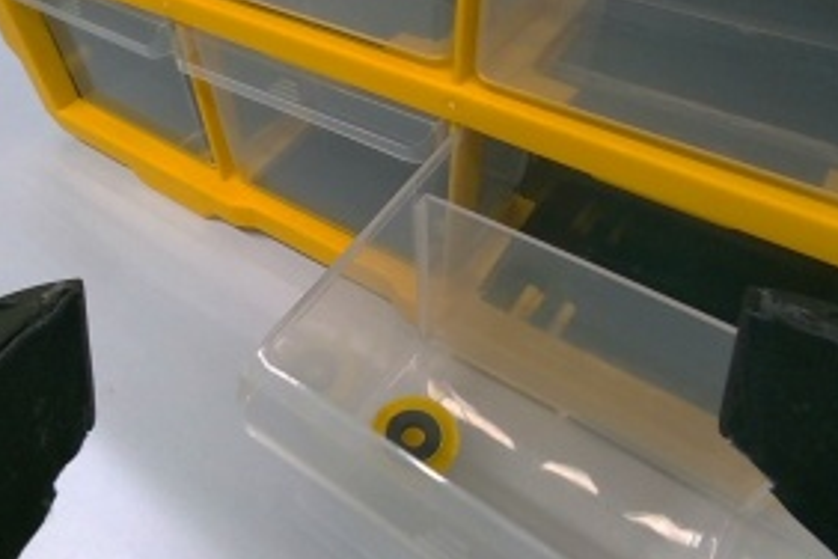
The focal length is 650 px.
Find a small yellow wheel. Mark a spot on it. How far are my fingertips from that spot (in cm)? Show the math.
Where the fingertips would meet: at (391, 290), depth: about 11.2 cm
Small yellow wheel: at (414, 423), depth: about 21.2 cm
Ahead = object depth - fingertip depth = 21.2 - 11.2 = 10.0 cm
Right of the fingertips: about 1.5 cm
Down from the fingertips: about 5.0 cm
Straight-line distance = sqrt(ahead^2 + right^2 + down^2) = sqrt(10.0^2 + 1.5^2 + 5.0^2) = 11.3 cm
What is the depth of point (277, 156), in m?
0.27
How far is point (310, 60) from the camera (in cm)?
21.2
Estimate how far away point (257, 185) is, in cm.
30.0
